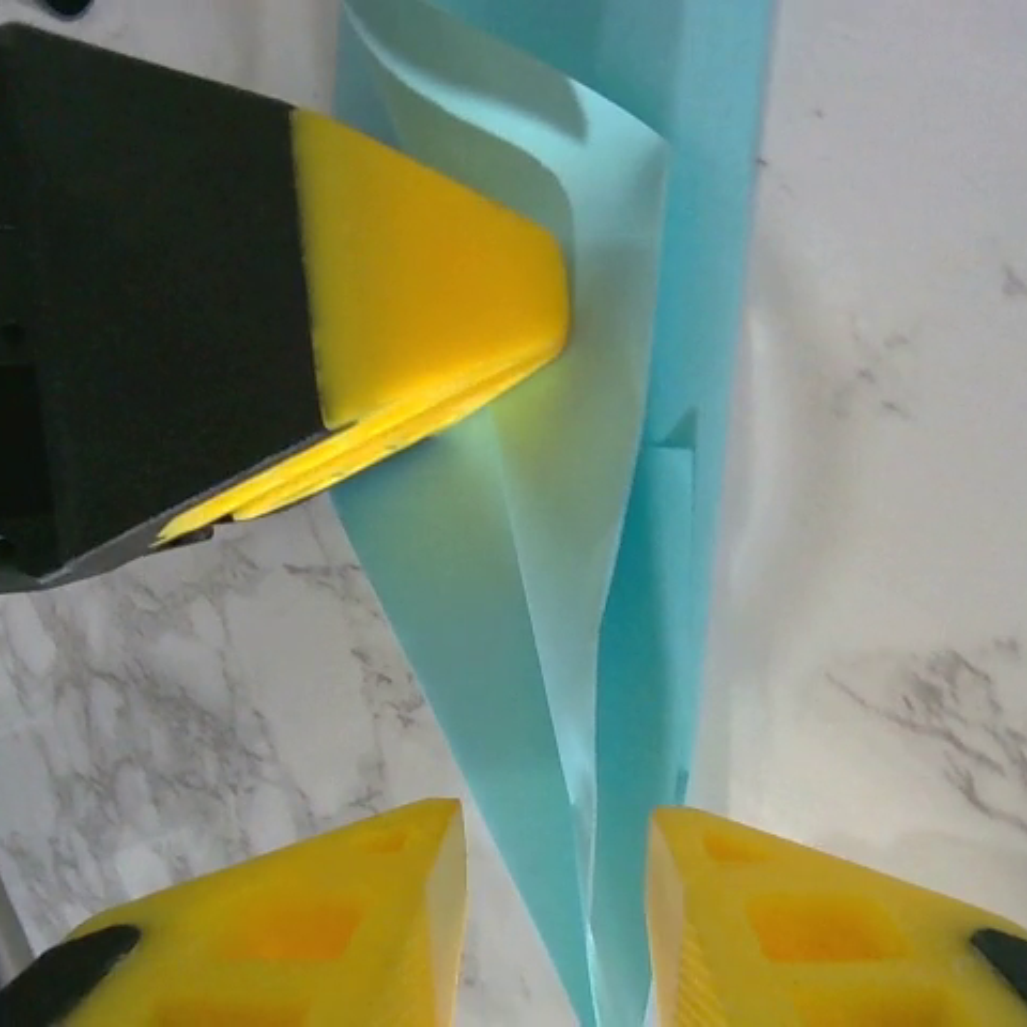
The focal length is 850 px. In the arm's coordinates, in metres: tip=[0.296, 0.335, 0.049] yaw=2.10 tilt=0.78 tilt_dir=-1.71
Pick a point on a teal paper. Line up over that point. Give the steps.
Teal paper: pixel (533, 546)
Where the gripper would land: (714, 772)
Gap right in the image ~ -0.030 m
Gap up in the image ~ 0.032 m
Image right, in the arm's axes = (cos(yaw), sin(yaw)) = (cos(2.10), sin(2.10)) = (-0.505, 0.863)
Image up, in the arm's axes = (-sin(yaw), cos(yaw)) = (-0.863, -0.505)
Move = gap right * image right + gap up * image up = -0.030 * (-0.505, 0.863) + 0.032 * (-0.863, -0.505) = (-0.012, -0.042) m
Target = tip + move = (0.296, 0.335) + (-0.012, -0.042) = (0.284, 0.293) m
Distance to move = sqrt((-0.012)**2 + (-0.042)**2) = 0.044 m
Lined up before moving (within 0.02 m)? 0.044 >= 0.02, so no
